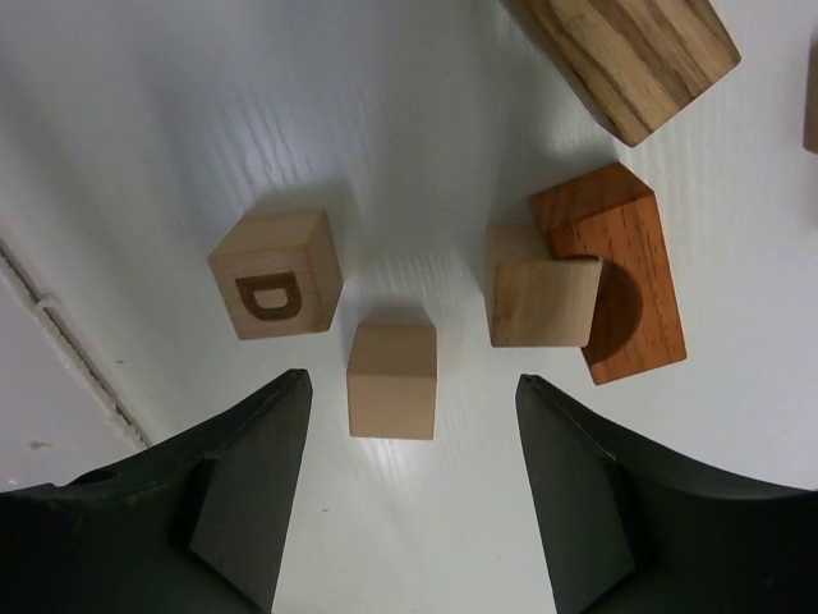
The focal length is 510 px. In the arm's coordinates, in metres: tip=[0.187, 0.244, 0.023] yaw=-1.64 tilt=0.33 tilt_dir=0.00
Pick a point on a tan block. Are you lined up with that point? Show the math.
Tan block: pixel (541, 297)
Spot straight below the gripper: (412, 314)
Offset right in the image ≈ 0.038 m
Offset up in the image ≈ 0.024 m
Image right, in the arm's axes = (cos(yaw), sin(yaw)) = (cos(-1.64), sin(-1.64)) = (-0.069, -0.998)
Image up, in the arm's axes = (-sin(yaw), cos(yaw)) = (0.998, -0.069)
Move = offset right × image right + offset up × image up = 0.038 × (-0.069, -0.998) + 0.024 × (0.998, -0.069) = (0.021, -0.040) m
Goal = tip + move = (0.187, 0.244) + (0.021, -0.040) = (0.208, 0.204) m
Length of the move = √(0.021² + (-0.040)²) = 0.045 m
Lined up (within 0.02 m)? 0.045 ≥ 0.02, so no
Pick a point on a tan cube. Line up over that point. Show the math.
Tan cube: pixel (274, 265)
Spot straight below the gripper: (412, 314)
Offset right in the image ≈ -0.038 m
Offset up in the image ≈ 0.033 m
Image right, in the arm's axes = (cos(yaw), sin(yaw)) = (cos(-1.64), sin(-1.64)) = (-0.069, -0.998)
Image up, in the arm's axes = (-sin(yaw), cos(yaw)) = (0.998, -0.069)
Move = offset right × image right + offset up × image up = -0.038 × (-0.069, -0.998) + 0.033 × (0.998, -0.069) = (0.036, 0.036) m
Goal = tip + move = (0.187, 0.244) + (0.036, 0.036) = (0.223, 0.280) m
Length of the move = √(0.036² + 0.036²) = 0.051 m
Lined up before the move (within 0.02 m)? 0.051 ≥ 0.02, so no
